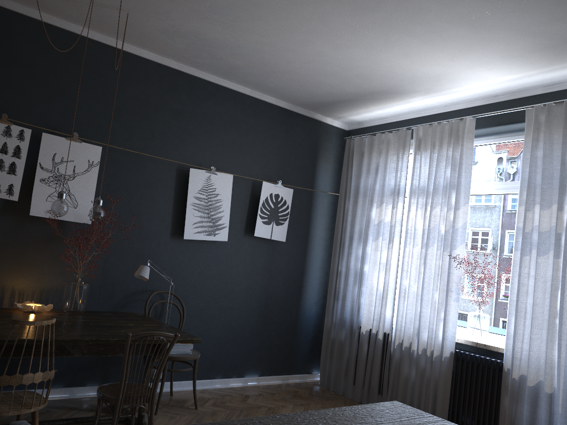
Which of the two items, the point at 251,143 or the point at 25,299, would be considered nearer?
the point at 25,299

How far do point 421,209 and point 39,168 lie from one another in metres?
3.29

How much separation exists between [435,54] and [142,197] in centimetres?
270

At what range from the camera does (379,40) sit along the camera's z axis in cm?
360

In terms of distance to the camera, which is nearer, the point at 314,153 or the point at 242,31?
the point at 242,31

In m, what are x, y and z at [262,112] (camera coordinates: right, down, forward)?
(-0.22, -1.13, 5.13)

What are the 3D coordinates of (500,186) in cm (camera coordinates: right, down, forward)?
(196, -30, 444)

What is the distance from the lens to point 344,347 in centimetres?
514

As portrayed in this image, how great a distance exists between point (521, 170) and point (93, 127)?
3516 mm

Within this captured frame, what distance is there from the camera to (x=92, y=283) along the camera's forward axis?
4.11 m

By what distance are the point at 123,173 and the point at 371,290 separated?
265 cm

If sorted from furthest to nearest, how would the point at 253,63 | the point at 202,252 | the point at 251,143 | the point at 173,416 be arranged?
the point at 251,143
the point at 202,252
the point at 253,63
the point at 173,416

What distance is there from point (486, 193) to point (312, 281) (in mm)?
2087

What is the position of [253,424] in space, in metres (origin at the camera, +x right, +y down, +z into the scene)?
(-0.03, 0.19, 0.47)

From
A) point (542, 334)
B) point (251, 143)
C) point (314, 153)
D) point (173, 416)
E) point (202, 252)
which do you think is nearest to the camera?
point (542, 334)

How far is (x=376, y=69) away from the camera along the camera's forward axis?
4114 millimetres

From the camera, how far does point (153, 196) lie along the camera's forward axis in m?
4.42

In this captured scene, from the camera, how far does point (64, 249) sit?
13.0 feet

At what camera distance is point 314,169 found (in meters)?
5.57

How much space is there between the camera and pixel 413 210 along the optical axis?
185 inches

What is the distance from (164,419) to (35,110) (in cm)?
259

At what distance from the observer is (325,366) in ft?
17.4
